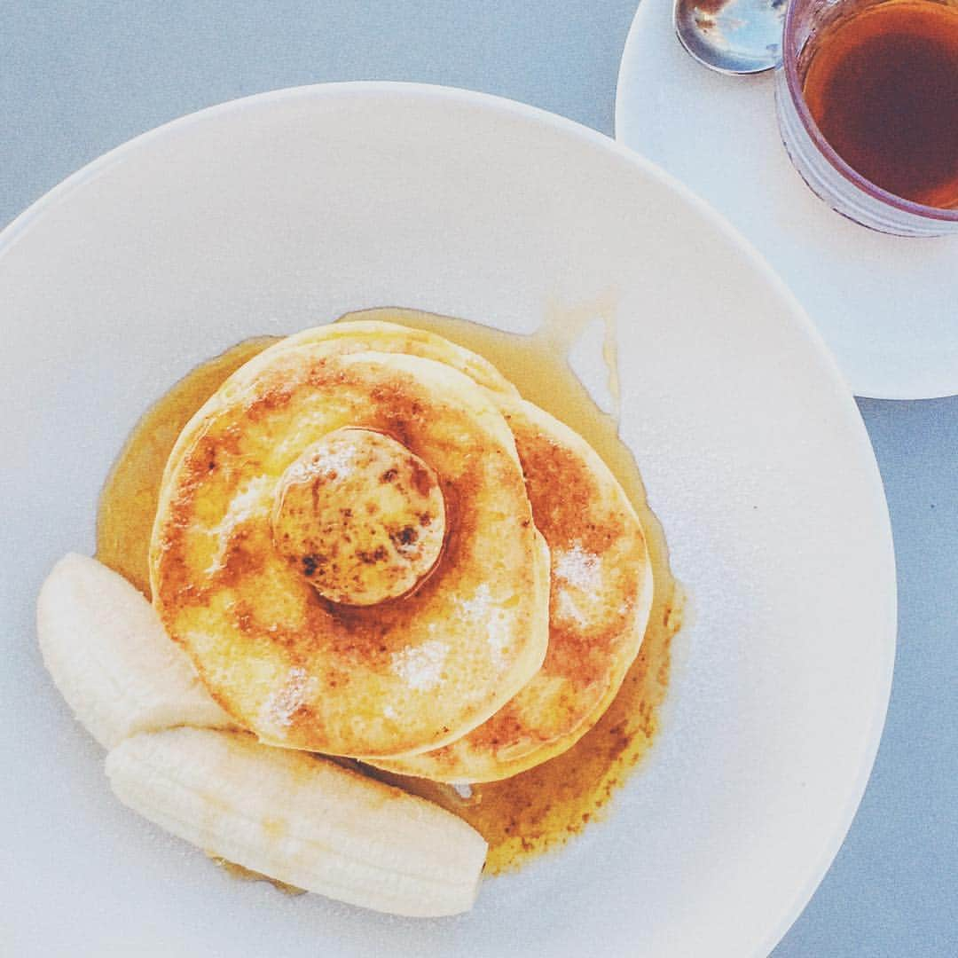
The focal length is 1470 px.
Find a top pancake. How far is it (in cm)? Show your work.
Location: (277, 600)
Endpoints: (300, 335), (399, 753)
Size in pixels = √((399 - 300)² + (753 - 335)²) = 430 px
Real size ≈ 11.0 cm
Distance = focal length · real size / size in pixels = 1470 · 11.0 / 430 = 37.6 cm
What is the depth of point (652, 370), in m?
0.431
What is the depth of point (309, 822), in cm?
41.0
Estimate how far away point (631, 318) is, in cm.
42.9
